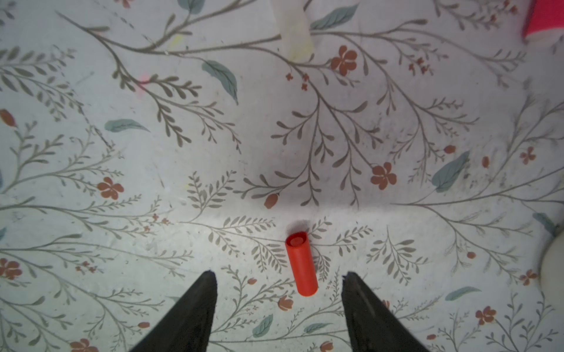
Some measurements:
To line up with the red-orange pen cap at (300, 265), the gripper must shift right.
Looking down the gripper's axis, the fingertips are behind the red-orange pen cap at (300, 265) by three centimetres.
